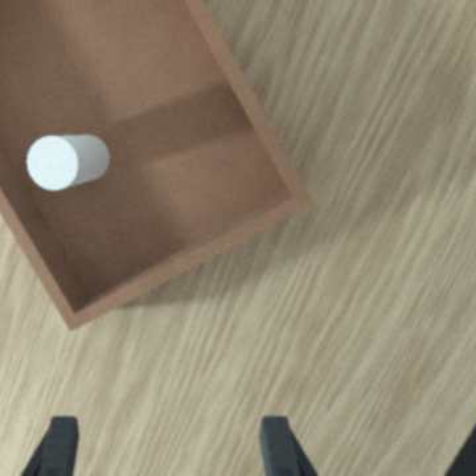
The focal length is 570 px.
The depth of the tray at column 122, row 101 is 0.31 meters.
The gripper's remaining advance to be level with the cylinder is 0.16 meters.
To bring the tool in line with the cylinder, nudge it left.
From the end effector fingertips to the point at column 163, row 357 it is 0.21 meters.
Measured against the claw, the tray lies left.
